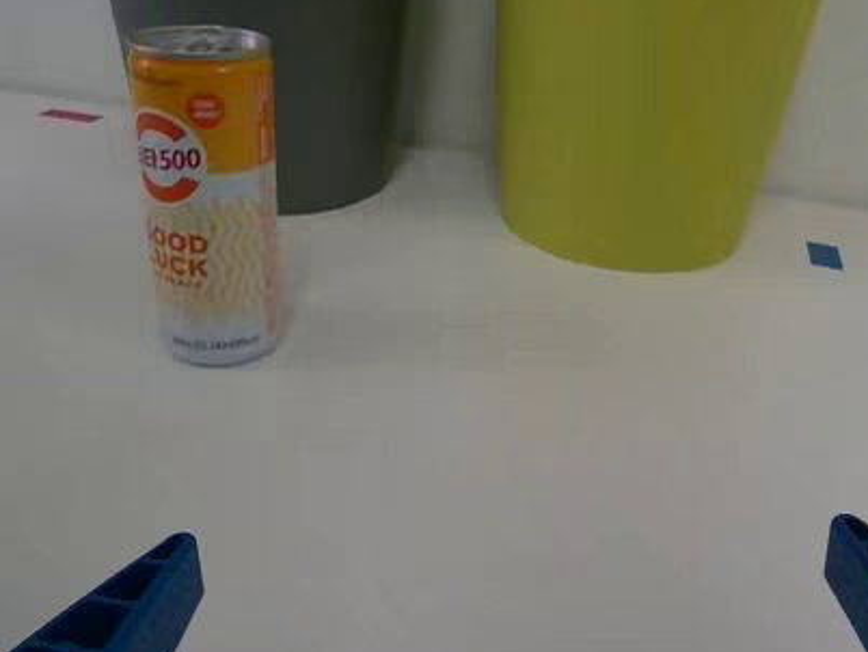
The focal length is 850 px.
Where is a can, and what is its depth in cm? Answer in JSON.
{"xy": [206, 160], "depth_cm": 31.8}
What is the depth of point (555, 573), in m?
0.279
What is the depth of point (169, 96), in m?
0.306
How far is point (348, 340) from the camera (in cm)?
39.6
